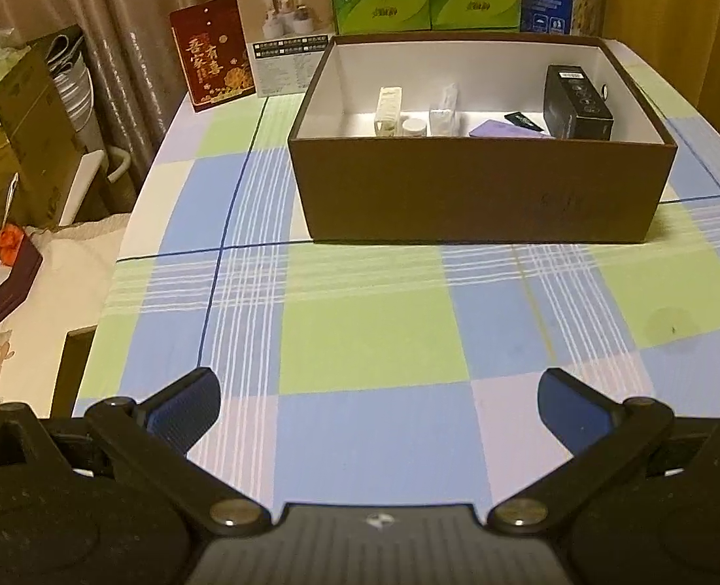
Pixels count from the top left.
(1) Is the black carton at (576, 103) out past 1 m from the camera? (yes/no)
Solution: no
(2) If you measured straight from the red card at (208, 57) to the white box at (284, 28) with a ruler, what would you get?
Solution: Straight line: 0.119 m.
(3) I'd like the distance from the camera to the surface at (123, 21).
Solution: Around 1.332 m.
